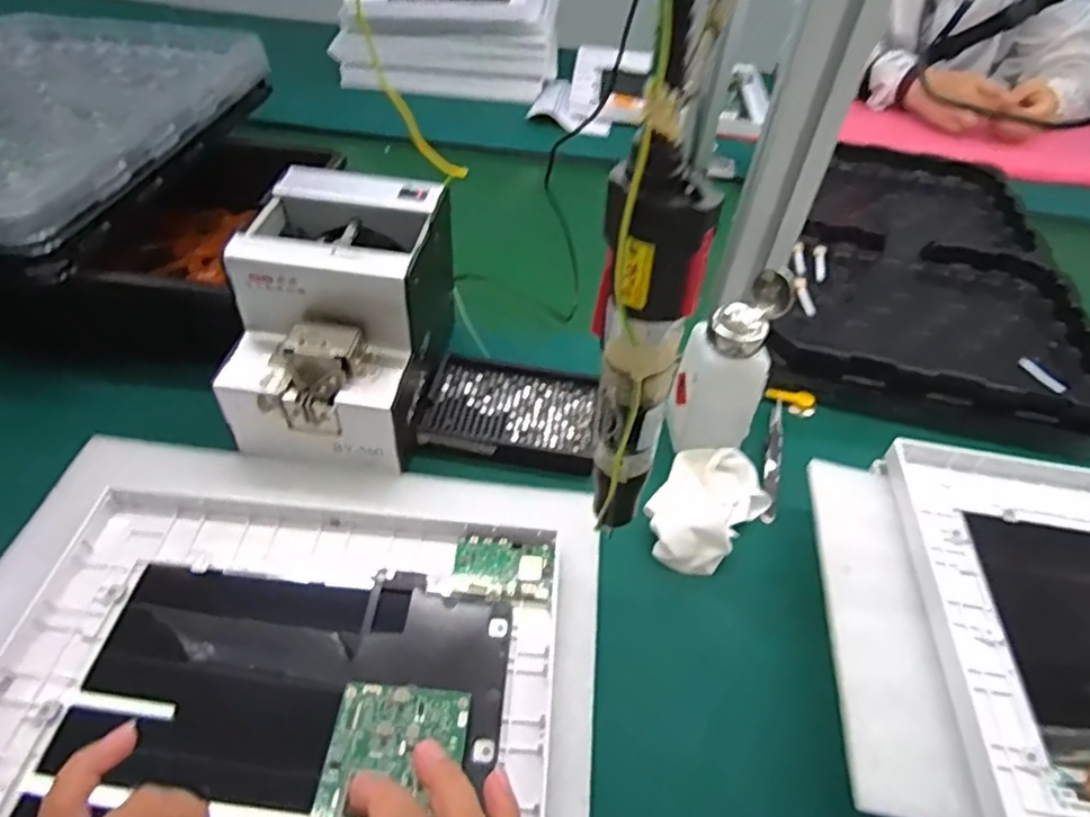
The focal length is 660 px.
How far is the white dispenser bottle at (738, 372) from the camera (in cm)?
48.0
